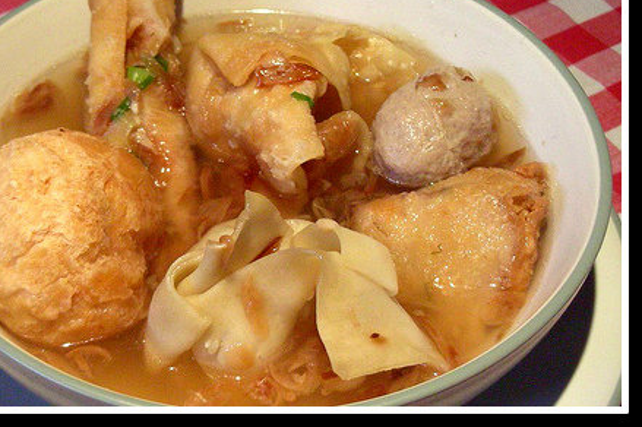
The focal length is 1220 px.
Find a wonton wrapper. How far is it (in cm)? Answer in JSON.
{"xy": [277, 297], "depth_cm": 26.1}
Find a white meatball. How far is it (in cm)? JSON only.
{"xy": [433, 127], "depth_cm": 29.0}
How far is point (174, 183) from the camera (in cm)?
29.5
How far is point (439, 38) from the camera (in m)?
0.326
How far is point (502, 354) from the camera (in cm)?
24.3
